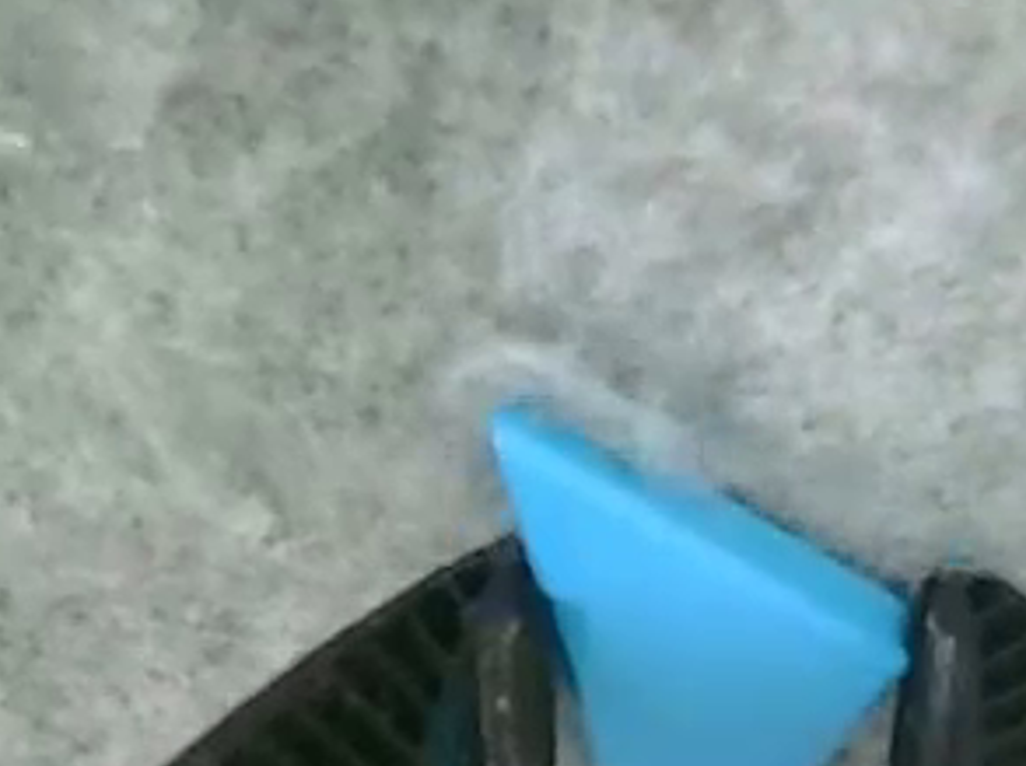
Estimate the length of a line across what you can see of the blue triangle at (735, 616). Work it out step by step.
True span ≈ 2.3 cm
Edge pixels: (569, 672), (861, 574)
Span in pixels = √((861 − 569)² + (672 − 574)²) = 308 px
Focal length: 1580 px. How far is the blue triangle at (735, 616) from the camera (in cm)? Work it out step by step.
Distance from the camera = focal length × true span / span in pixels = 1580 × 2.3 / 308 = 11.8 cm
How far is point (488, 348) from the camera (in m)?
0.110
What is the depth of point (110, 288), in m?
0.109
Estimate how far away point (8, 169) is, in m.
0.105
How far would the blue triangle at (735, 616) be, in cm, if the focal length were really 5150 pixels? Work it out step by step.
Distance from the camera = focal length × true span / span in pixels = 5150 × 2.3 / 308 = 38.5 cm
